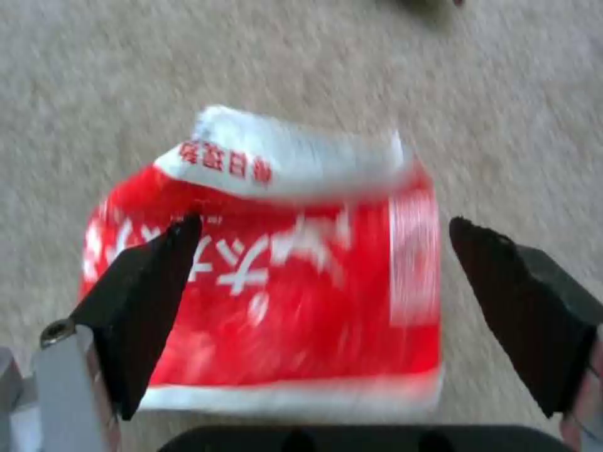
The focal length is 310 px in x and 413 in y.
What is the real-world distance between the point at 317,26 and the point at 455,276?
145 millimetres

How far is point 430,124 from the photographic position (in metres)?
0.19

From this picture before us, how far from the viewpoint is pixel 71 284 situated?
0.15 m

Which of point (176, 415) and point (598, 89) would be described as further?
point (598, 89)

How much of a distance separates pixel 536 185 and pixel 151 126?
0.761 feet

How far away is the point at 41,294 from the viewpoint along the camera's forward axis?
143mm

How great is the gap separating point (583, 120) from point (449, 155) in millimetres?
103

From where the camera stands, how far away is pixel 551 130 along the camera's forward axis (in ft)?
0.66

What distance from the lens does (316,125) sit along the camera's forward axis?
0.597 ft

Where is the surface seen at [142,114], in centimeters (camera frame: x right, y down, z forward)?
(-9.1, -4.8, 17.2)

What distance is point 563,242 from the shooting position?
0.18 m

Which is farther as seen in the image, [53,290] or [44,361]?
[53,290]

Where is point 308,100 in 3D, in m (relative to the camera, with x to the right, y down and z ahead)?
(0.004, -0.058, 0.186)

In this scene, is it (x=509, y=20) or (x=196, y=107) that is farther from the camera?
(x=509, y=20)

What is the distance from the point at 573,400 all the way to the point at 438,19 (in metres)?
0.20

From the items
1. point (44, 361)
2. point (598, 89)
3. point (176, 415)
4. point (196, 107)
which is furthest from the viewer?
point (598, 89)

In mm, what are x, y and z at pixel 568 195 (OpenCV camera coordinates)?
(166, -15, 188)

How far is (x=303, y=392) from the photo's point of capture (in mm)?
129

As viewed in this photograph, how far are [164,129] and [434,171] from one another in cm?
15.9

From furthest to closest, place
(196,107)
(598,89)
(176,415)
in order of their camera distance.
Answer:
(598,89) > (196,107) > (176,415)

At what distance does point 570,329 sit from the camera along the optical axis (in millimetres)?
74

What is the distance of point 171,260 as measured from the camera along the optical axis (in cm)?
10.1

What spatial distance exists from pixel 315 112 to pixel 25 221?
0.516 feet
